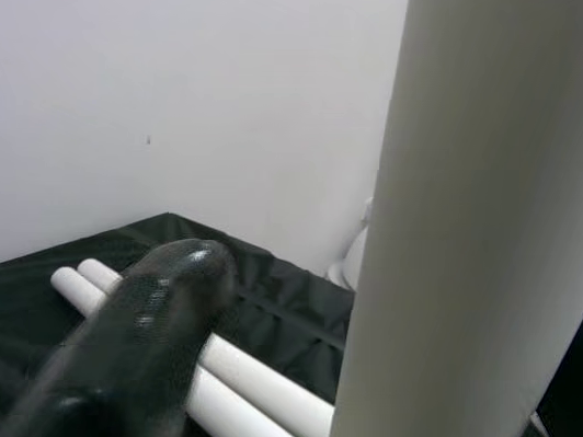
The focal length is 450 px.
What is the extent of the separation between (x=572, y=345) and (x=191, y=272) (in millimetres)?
62

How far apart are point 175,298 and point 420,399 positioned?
0.041 meters

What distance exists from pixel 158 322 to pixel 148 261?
0.017 metres

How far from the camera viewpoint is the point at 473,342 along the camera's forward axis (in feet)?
0.194

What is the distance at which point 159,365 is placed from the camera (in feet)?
0.209

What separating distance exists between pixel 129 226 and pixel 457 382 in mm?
660

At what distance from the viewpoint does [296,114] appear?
823 mm

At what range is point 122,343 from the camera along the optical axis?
6.2 centimetres

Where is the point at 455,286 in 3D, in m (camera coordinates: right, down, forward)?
(0.022, 0.009, 0.058)

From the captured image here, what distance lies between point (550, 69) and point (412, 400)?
0.158 feet

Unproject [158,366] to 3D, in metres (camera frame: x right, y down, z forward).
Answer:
(-0.019, 0.021, 0.063)

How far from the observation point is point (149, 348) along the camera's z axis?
64mm

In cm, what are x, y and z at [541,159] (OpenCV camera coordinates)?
(2.9, -0.7, 5.0)

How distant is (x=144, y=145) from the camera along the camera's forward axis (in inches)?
24.68

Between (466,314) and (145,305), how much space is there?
4.7 cm

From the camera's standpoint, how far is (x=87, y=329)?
2.54 inches

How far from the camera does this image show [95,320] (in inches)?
2.60

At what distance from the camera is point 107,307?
2.70 inches
